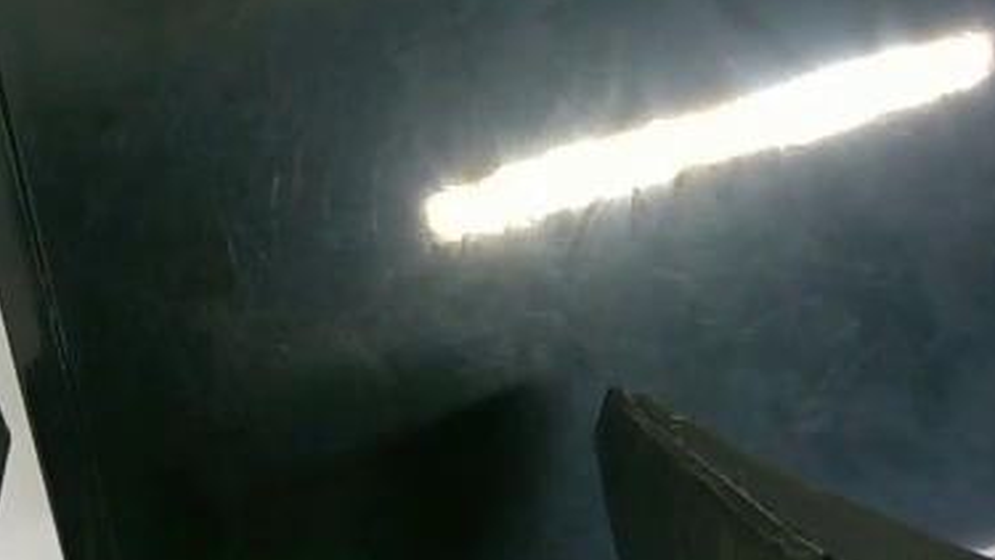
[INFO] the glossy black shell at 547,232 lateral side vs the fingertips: Right.
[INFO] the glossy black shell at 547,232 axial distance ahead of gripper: 1.3 inches.
